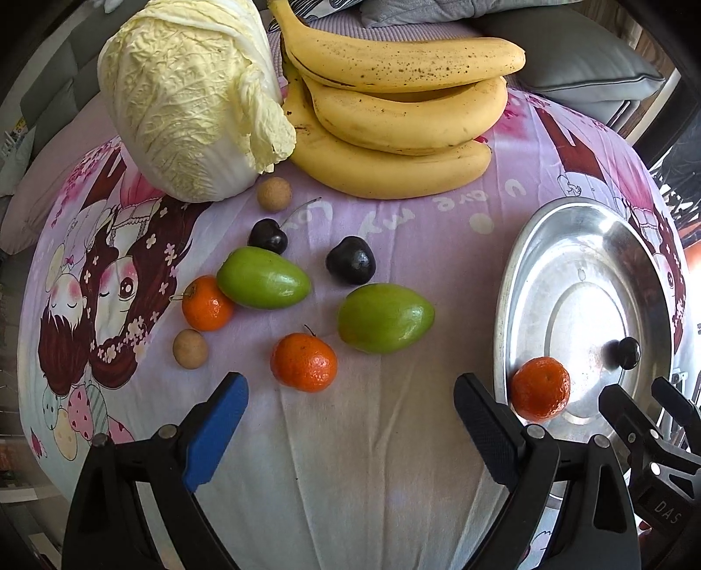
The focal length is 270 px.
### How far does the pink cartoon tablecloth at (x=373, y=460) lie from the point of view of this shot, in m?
~0.148 meters.

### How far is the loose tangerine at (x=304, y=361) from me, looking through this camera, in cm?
~14.7 centimeters.

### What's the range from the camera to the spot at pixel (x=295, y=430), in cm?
~15.6 centimeters.

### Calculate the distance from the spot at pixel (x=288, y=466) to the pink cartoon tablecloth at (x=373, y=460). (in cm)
~5.6 centimeters.

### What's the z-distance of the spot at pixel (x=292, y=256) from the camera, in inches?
~7.3 inches.

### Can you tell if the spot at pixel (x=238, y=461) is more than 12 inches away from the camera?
No.

